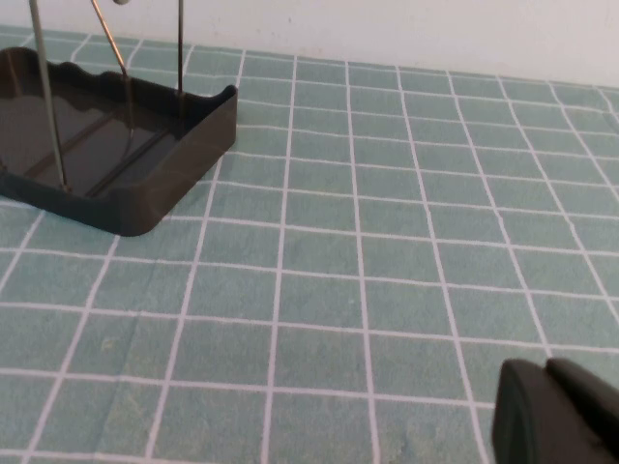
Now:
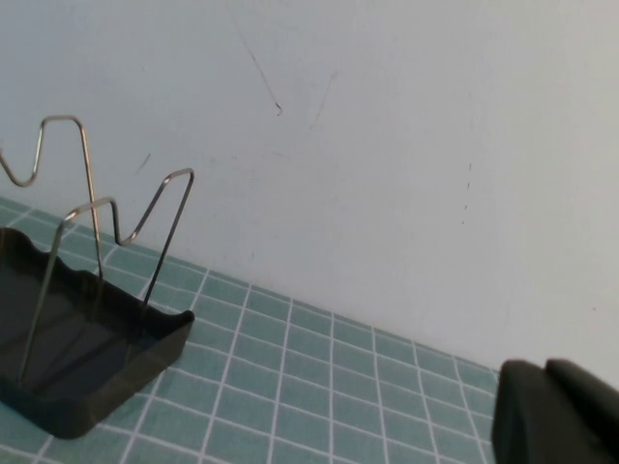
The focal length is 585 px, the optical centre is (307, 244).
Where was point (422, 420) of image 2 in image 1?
[523, 149]
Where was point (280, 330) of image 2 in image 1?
[339, 94]
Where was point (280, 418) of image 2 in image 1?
[360, 178]
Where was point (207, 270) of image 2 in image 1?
[243, 51]
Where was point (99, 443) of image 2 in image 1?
[169, 233]
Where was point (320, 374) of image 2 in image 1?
[396, 128]
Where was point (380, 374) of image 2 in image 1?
[465, 116]
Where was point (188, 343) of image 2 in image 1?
[240, 126]
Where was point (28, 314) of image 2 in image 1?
[61, 129]
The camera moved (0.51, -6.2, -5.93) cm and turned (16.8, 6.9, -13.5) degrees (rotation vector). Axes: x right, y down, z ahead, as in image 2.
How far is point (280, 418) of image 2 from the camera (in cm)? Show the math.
In image 1: (360, 178)
Lens distortion: small
Corrected for the turn = (360, 178) rotated by (-16.8, -6.9, 13.5) degrees = (283, 356)
Disparity in y = 356 − 418 = -62 px
Pixels from centre = 356 − 244 = 112 px
Depth = (focal length × move down − pixels from centre × move ahead) ÷ disparity = (585 × (-6.2) − 112 × (-5.93)) ÷ (-62) = (-3627 − (-664.16)) ÷ (-62) = -2962.84 ÷ (-62) = 47.8 cm
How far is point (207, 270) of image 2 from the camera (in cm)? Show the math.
In image 1: (243, 51)
Lens distortion: small
Corrected for the turn = (243, 51) rotated by (-16.8, -6.9, 13.5) degrees = (202, 209)
Disparity in y = 209 − 270 = -61 px
Pixels from centre = 209 − 244 = -35 px
Depth = (focal length × move down − pixels from centre × move ahead) ÷ disparity = (585 × (-6.2) − (-35) × (-5.93)) ÷ (-61) = (-3627 − 207.55) ÷ (-61) = -3834.55 ÷ (-61) = 62.9 cm
